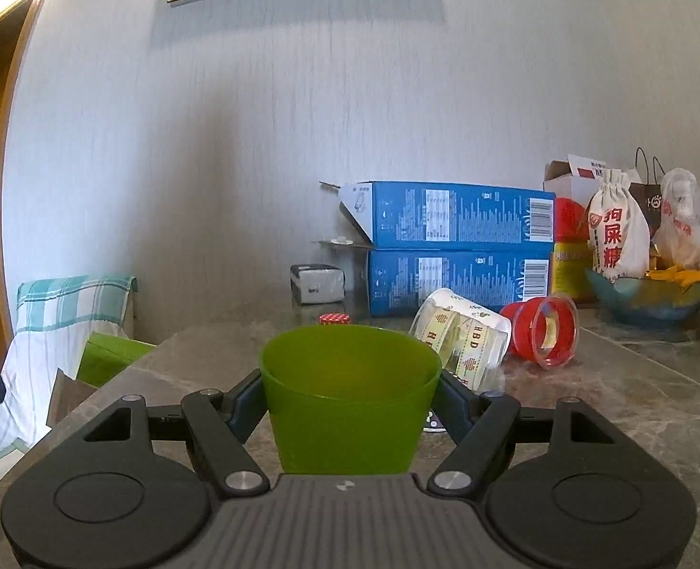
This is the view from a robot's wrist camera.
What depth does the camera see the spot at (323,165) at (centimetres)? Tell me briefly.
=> Roughly 75.0 cm from the viewpoint.
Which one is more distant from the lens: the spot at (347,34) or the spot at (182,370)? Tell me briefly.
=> Looks like the spot at (347,34).
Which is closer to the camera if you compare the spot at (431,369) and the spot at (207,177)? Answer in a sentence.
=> The spot at (431,369) is nearer the lens.
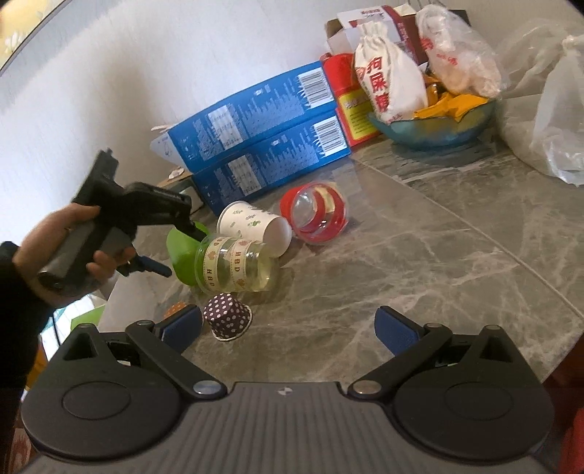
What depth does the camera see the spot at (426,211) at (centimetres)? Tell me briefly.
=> Roughly 28.8 cm from the viewpoint.
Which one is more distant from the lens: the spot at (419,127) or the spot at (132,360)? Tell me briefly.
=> Looks like the spot at (419,127).
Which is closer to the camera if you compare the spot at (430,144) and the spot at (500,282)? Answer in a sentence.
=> The spot at (500,282) is nearer the lens.
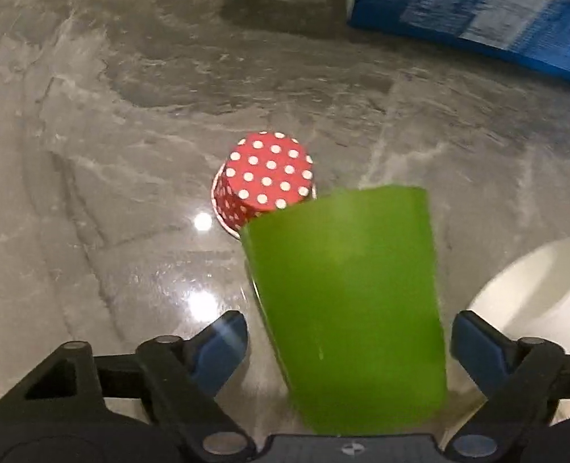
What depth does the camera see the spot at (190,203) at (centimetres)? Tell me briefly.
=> Roughly 19.4 cm from the viewpoint.
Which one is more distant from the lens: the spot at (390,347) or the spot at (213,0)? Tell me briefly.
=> Looks like the spot at (213,0).
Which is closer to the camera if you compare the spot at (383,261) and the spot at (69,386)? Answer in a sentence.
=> The spot at (69,386) is nearer the lens.
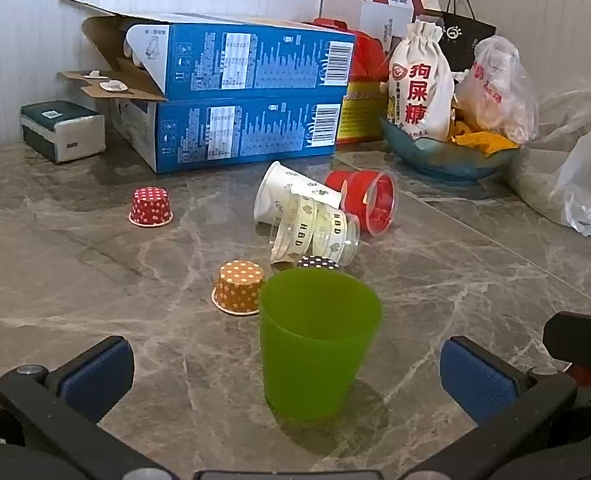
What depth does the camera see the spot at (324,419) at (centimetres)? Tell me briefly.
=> Roughly 29.8 cm from the viewpoint.
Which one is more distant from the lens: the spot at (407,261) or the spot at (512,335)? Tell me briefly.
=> Looks like the spot at (407,261).
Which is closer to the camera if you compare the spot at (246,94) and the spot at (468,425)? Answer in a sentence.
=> The spot at (468,425) is nearer the lens.
